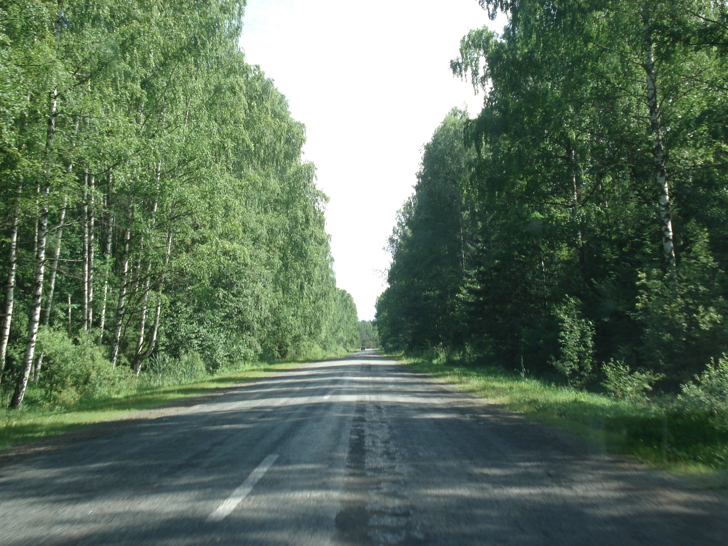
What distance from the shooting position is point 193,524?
4.04 m

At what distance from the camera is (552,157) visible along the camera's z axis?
18500 millimetres

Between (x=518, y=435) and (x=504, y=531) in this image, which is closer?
(x=504, y=531)

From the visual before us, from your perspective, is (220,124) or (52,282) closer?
(52,282)

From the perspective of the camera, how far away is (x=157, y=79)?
56.6ft

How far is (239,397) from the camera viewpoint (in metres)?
13.3

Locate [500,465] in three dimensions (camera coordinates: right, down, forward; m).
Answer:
(1.63, 2.29, 5.91)

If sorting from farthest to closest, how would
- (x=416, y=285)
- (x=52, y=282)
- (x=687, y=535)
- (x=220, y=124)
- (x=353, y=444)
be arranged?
(x=416, y=285) > (x=220, y=124) > (x=52, y=282) > (x=353, y=444) > (x=687, y=535)

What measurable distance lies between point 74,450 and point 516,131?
17.8 metres

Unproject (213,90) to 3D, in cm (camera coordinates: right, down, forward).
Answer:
(-612, -739, 2016)

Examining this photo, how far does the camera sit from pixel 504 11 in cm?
2044

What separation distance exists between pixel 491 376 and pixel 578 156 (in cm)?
864

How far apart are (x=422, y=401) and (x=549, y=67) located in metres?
13.3

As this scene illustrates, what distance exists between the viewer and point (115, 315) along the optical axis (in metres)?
20.0

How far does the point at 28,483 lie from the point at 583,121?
17557 millimetres

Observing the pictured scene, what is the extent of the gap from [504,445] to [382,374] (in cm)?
1548

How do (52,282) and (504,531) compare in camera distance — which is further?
(52,282)

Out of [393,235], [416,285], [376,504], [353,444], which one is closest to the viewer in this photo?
[376,504]

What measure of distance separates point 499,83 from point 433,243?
1285 centimetres

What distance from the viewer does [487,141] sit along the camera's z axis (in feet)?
70.9

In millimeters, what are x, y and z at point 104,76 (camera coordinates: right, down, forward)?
(-7219, -5482, 13844)

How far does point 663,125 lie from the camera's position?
15086 millimetres

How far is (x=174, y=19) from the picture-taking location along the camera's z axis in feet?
57.2
